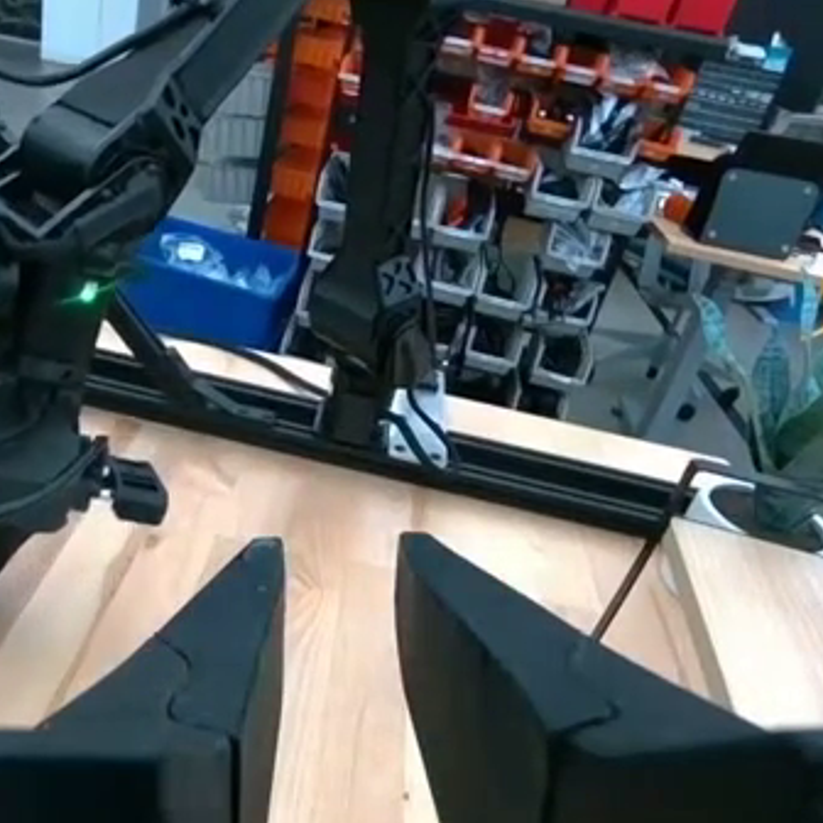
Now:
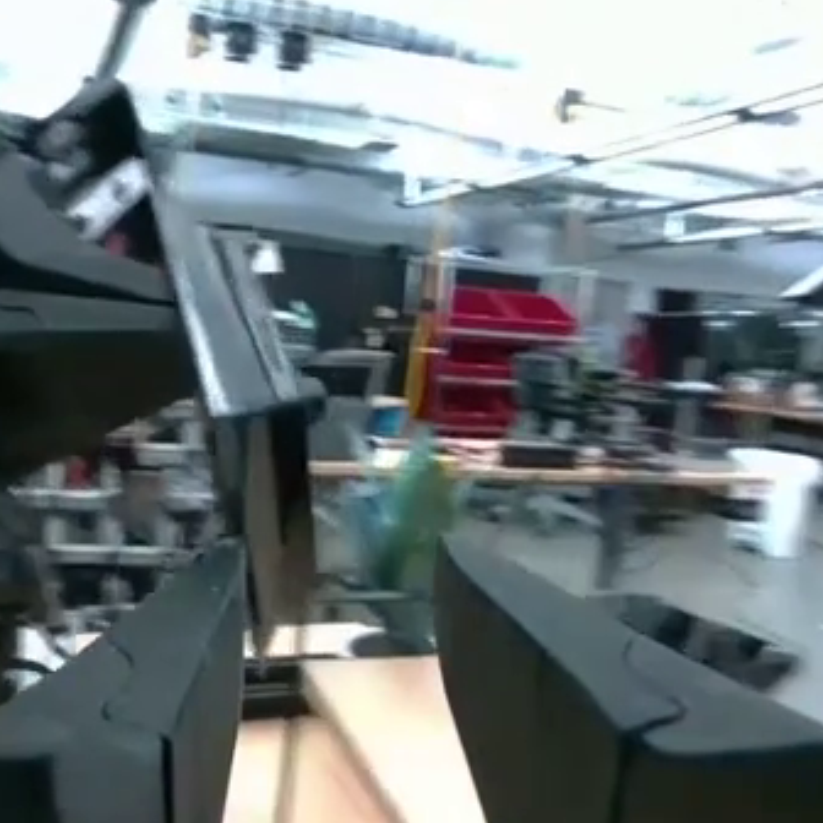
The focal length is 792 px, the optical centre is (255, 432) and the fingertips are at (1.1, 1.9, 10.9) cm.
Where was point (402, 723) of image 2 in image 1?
[742, 603]
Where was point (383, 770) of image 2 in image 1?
[712, 631]
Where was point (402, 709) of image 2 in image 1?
[748, 589]
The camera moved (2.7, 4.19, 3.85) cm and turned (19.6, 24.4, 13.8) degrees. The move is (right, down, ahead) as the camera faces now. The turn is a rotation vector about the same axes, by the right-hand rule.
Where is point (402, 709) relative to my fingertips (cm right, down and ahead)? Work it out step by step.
In image 1: (748, 589)
Lens distortion: small
Corrected for the turn = (748, 589) rotated by (-19.6, -24.4, -13.8) degrees = (438, 768)
Shift in y = 768 - 709 = 59 px
Pixels from centre = 768 - 432 = 336 px
Depth = (focal length * move down - pixels from centre * move ahead) / shift = (792 * 4.19 - 336 * 3.85) / 59 = (3318.48 - 1293.6) / 59 = 2024.88 / 59 = 34.3 cm
Right of the camera = (x - centre x) * depth / focal length = (402 - 255) * 34.3 / 792 = 6.4 cm
Down from the camera = (y - centre y) * depth / focal length = (709 - 432) * 34.3 / 792 = 12.0 cm
Offset = (right, down, depth) - fingertips = (6.4, 12.0, 34.3) - (1.1, 1.9, 10.9) = (5.3, 10.1, 23.4) cm
Between the fingers? no
